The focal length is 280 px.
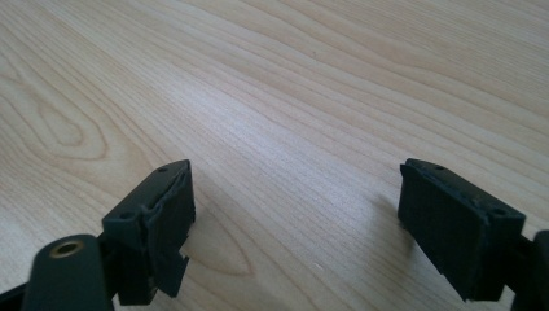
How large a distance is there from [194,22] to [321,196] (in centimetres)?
12.1

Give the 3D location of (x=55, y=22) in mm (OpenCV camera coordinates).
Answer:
(-122, -74, 156)

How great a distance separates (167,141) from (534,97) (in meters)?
0.171

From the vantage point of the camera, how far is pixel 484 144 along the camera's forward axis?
12.0 cm

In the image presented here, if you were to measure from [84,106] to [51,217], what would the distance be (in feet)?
0.169

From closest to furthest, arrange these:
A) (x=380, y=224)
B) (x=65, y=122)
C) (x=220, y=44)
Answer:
(x=380, y=224) < (x=65, y=122) < (x=220, y=44)

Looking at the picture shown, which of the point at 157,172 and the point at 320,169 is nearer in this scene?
the point at 157,172

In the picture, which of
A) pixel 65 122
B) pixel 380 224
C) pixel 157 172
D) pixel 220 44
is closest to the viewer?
pixel 157 172

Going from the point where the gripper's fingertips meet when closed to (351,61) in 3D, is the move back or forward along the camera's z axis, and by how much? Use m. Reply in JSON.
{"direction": "forward", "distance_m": 0.031}

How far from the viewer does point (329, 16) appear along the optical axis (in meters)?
0.162

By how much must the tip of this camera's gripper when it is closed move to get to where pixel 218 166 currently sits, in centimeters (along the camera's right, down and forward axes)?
(-3.1, -0.2, 0.0)

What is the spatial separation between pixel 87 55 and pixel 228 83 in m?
0.077

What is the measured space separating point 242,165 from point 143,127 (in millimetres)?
48

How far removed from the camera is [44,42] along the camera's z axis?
0.148 meters

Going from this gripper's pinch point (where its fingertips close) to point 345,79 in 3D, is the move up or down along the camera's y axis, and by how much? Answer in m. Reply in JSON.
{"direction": "up", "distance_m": 0.043}

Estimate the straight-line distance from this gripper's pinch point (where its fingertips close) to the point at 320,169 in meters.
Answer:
0.010

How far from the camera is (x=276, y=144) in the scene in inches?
4.65

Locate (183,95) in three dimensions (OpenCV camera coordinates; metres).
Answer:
(-0.042, -0.028, 0.131)

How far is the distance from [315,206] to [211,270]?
0.139 ft

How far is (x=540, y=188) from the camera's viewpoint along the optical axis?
0.362ft

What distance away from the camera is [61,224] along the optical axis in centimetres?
10.0

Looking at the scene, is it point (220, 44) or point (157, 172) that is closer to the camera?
point (157, 172)

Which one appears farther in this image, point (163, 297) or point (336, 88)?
point (336, 88)

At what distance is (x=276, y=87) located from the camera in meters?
0.134

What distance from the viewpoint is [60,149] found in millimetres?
115

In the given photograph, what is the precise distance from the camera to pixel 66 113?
0.409 ft

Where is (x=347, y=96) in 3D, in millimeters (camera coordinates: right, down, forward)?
(34, -27, 132)
